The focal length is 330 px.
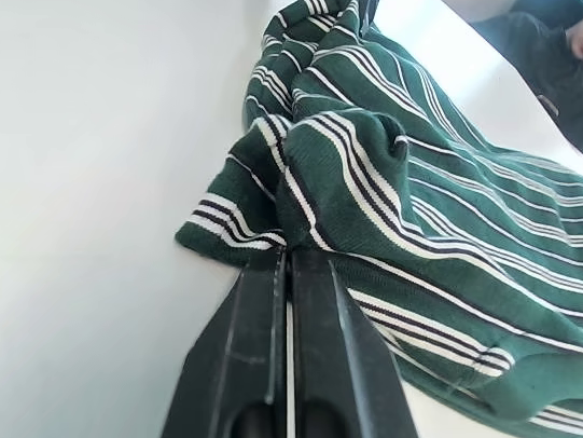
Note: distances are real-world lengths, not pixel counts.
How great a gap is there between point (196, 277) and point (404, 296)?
2.67 inches

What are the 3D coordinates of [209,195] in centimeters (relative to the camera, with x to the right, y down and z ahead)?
(-2.6, -0.7, 10.5)

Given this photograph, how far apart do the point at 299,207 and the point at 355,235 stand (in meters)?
0.019

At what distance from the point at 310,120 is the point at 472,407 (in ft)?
0.405

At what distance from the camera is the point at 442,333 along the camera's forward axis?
11.2 cm

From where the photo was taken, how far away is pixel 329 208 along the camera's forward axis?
3.80 inches

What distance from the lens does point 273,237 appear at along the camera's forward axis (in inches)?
3.96

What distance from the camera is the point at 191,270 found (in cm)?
9.3

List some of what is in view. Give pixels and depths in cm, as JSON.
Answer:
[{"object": "T-shirt", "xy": [415, 244], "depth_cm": 10.6}]

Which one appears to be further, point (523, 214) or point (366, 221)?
point (523, 214)

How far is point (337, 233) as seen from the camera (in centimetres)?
9.8

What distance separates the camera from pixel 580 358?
5.58 inches

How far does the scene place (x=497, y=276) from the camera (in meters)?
0.124

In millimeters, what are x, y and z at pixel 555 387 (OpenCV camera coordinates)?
(108, 69, 131)

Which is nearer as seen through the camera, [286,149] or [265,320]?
[265,320]

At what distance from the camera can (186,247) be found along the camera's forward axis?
0.317 feet

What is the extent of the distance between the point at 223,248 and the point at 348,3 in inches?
7.36

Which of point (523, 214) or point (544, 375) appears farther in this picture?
point (523, 214)
